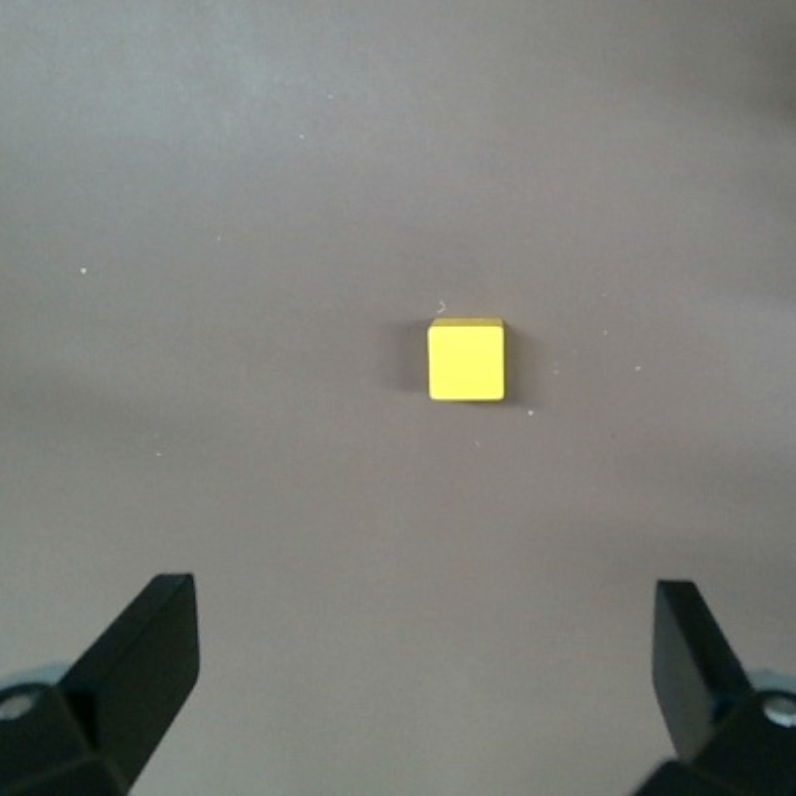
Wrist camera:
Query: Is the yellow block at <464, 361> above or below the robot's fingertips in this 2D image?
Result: Above.
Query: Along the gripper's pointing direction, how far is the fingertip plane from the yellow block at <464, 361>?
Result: Approximately 35.2 centimeters.
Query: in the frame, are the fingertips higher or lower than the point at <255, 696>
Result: Higher.
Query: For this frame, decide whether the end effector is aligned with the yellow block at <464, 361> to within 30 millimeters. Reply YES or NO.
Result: YES.
